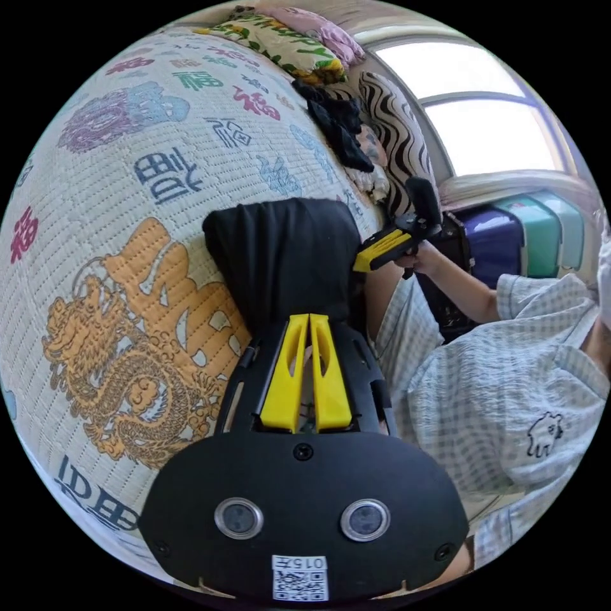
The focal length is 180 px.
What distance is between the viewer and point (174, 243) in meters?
0.131

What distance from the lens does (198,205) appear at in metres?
0.148

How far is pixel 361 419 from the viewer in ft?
0.198

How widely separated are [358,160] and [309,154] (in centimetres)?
25.0

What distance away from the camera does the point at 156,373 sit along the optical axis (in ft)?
0.363

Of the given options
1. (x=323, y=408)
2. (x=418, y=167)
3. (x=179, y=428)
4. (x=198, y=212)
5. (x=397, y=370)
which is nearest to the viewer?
(x=323, y=408)

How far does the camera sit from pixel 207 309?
15.5 centimetres

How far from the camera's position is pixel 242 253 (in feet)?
0.484

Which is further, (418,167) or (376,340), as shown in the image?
(418,167)

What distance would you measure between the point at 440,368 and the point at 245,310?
33.4 cm

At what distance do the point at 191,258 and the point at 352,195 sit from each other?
0.503 m

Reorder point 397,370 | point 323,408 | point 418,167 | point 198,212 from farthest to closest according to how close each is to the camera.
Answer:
point 418,167 → point 397,370 → point 198,212 → point 323,408

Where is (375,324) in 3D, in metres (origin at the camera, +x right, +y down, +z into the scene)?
(0.184, 0.033, 0.473)

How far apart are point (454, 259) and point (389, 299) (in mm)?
670

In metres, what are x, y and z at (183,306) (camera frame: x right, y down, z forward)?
(-0.112, -0.006, 0.138)

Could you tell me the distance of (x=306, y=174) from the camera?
301mm

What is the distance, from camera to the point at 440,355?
0.288 meters

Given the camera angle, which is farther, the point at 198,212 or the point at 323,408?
the point at 198,212

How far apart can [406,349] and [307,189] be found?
40.6 cm

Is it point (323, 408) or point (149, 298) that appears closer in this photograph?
point (323, 408)

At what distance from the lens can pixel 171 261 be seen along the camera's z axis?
13.0cm

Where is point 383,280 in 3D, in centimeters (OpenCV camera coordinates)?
(21.2, -9.1, 47.6)

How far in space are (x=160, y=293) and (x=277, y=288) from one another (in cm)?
10.8
